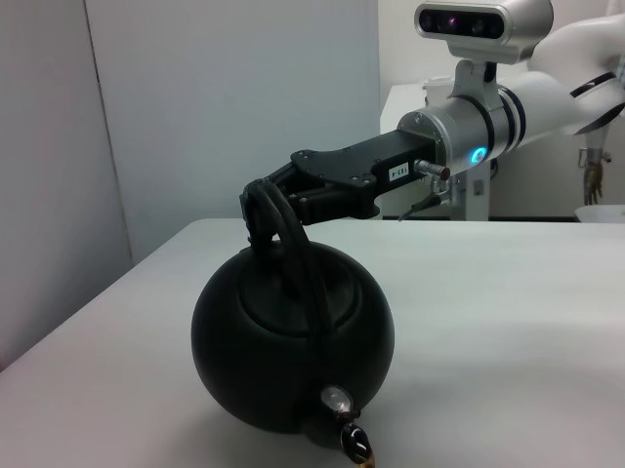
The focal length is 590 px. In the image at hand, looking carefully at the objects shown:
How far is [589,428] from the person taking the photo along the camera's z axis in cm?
39.5

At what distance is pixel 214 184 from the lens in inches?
34.28

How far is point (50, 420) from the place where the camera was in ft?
1.464

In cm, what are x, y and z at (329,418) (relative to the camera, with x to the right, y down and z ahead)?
(1.2, 9.5, 31.0)

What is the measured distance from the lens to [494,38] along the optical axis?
0.346 metres

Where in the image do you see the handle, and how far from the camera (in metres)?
(298, 264), 0.319 metres

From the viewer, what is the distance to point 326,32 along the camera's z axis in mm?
777

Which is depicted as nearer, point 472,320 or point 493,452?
point 493,452

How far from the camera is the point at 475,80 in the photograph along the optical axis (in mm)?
384

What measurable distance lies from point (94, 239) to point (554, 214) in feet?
8.087

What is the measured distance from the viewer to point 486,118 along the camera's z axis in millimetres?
388

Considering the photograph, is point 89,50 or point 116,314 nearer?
point 116,314

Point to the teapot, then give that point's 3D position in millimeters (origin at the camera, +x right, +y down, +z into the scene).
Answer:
[294,336], at (-6, 57, 334)

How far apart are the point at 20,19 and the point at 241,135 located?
1.019 ft

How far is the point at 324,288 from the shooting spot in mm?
328

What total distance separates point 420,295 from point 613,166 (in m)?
2.375

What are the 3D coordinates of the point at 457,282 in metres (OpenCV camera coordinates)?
(0.157, 0.048, 0.615)

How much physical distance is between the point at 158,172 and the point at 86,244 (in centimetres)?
16.4

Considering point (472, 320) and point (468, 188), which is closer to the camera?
point (472, 320)
